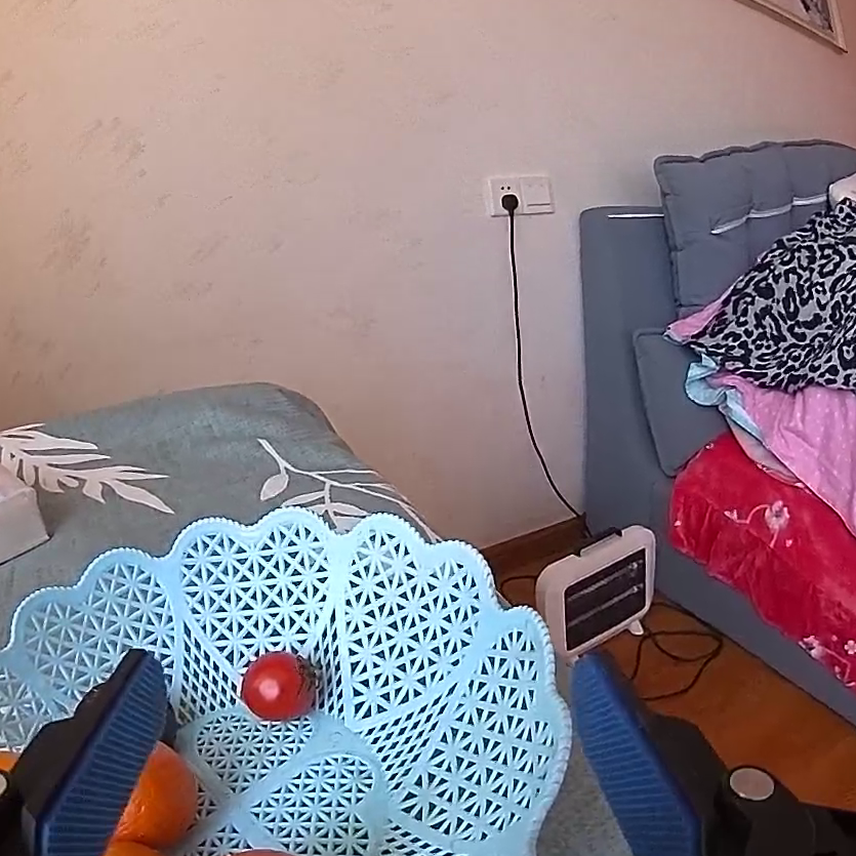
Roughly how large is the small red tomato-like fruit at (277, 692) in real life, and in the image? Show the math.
Actual size ≈ 2.5 cm
Edges: (277, 652), (277, 720)
Size in the image = 720 − 652 = 68 px
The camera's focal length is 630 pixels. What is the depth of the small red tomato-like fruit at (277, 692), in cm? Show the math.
Depth = focal length × actual size / size in the image = 630 × 2.5 / 68 = 23.2 cm
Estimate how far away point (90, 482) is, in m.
0.467
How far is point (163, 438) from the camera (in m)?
0.519
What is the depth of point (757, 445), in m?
1.084
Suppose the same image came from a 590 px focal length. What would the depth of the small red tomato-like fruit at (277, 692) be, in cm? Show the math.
Depth = focal length × actual size / size in the image = 590 × 2.5 / 68 = 21.7 cm
